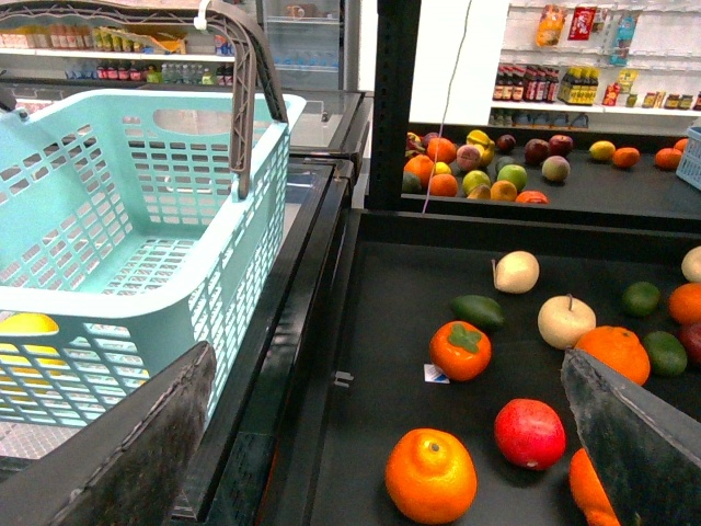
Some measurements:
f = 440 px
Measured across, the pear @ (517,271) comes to 3.2in.
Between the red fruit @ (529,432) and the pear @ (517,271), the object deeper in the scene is the pear.
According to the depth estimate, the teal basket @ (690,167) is 54.7in from the camera.
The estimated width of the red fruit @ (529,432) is 3.0in.
